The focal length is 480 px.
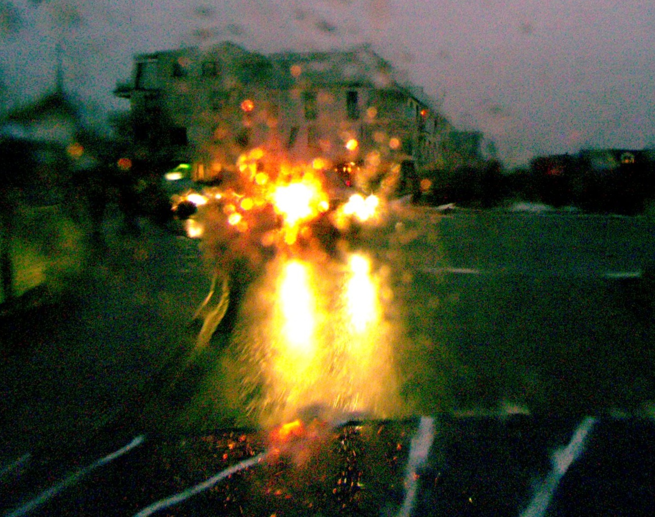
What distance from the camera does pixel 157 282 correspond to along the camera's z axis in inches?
297

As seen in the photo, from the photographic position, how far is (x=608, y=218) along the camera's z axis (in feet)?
43.4

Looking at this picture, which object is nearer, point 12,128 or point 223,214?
point 12,128

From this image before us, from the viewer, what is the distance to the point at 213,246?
11763 millimetres

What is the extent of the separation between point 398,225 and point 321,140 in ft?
97.8

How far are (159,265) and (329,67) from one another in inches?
1488

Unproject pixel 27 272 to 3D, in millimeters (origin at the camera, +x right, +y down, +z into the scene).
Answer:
(-2929, 81, 5727)

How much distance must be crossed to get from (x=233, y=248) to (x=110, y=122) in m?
45.0

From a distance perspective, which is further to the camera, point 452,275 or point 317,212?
point 317,212

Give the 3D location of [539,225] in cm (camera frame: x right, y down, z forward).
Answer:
(603, -87, 1285)

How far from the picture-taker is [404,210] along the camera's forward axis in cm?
1804

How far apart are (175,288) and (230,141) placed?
1587 inches

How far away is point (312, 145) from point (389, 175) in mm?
7409

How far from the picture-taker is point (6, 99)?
961 centimetres

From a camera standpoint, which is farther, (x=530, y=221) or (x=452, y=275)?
(x=530, y=221)

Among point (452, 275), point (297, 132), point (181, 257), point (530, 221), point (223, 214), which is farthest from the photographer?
point (297, 132)

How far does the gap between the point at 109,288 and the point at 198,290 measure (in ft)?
3.91

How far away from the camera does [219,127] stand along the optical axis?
149ft

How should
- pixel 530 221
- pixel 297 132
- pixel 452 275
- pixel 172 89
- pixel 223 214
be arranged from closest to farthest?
pixel 452 275 < pixel 530 221 < pixel 223 214 < pixel 297 132 < pixel 172 89

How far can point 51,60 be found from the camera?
9.73 m

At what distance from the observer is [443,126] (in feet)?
204

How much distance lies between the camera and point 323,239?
1158 centimetres

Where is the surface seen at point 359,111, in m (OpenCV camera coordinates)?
(2.88, -12.55, 40.47)
